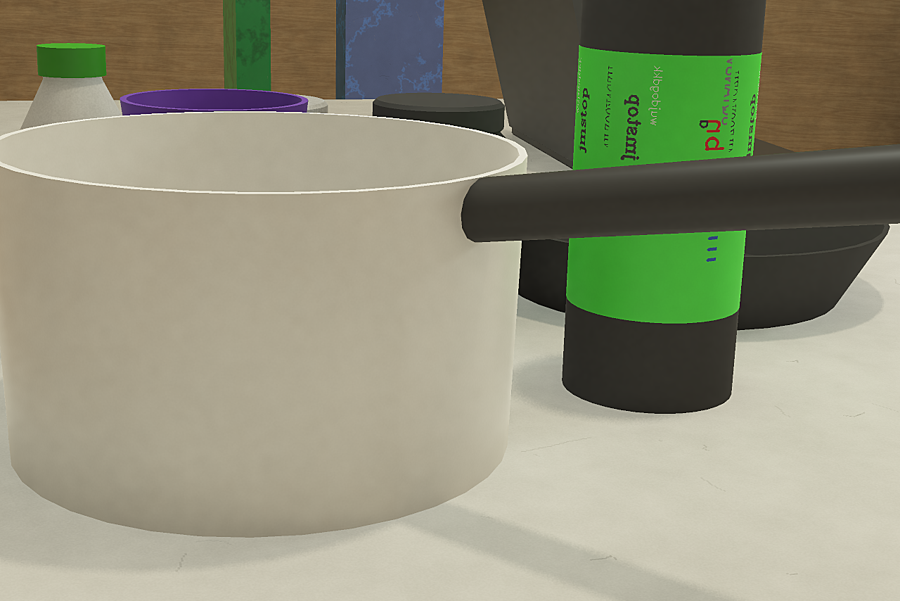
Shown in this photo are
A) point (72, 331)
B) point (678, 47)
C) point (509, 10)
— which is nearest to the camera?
point (72, 331)

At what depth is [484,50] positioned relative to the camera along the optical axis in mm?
3610

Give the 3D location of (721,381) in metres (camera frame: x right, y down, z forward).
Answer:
(0.117, 0.035, 0.568)

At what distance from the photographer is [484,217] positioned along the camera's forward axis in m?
0.43

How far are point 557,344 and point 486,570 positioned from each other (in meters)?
0.25

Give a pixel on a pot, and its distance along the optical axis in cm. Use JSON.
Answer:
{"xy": [311, 302], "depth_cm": 41.3}

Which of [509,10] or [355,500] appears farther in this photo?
[509,10]

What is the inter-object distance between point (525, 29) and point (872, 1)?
8.479ft

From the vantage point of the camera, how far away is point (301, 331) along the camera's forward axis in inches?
16.33

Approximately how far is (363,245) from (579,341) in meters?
0.18

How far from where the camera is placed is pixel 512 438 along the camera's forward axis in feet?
1.72

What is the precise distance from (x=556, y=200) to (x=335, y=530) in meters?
0.13

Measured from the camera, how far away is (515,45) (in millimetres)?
1246

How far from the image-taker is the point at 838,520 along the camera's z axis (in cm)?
45.8

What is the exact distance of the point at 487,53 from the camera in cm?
361.2

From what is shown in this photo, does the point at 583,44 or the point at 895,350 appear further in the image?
the point at 895,350

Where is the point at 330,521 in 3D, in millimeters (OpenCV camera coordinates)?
(-40, 73, 437)

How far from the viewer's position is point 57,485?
450 millimetres
